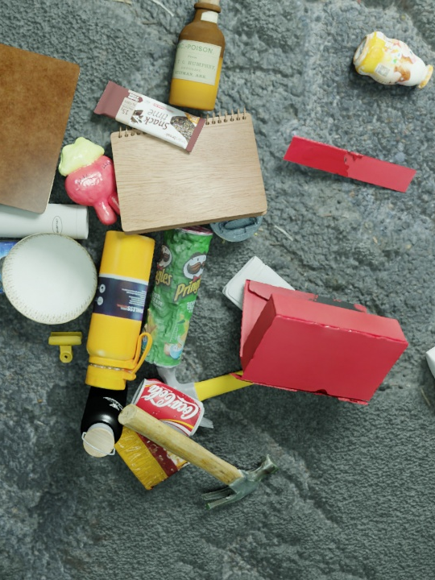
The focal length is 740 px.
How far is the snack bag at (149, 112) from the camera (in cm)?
108.7
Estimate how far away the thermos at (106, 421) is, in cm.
110.3
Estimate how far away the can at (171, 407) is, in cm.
115.9
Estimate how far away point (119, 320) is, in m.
1.072
